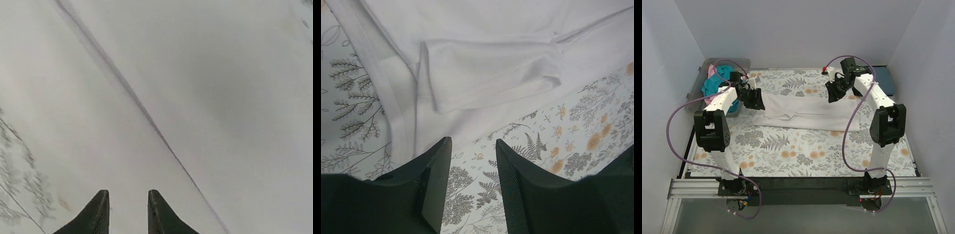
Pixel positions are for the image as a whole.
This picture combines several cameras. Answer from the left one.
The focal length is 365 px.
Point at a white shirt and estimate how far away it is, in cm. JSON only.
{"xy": [204, 65], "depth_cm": 25.4}
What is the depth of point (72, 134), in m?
0.29
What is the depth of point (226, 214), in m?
0.28
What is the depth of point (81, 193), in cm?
30.1
